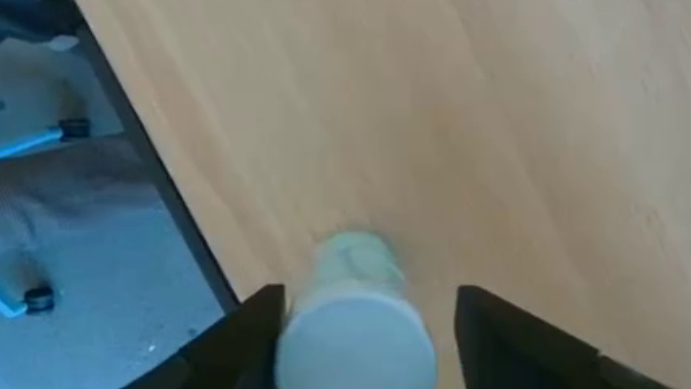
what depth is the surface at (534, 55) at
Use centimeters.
13.3 centimetres.
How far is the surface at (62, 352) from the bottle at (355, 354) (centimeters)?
120.5 centimetres.
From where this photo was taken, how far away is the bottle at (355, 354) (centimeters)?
8.5 centimetres.
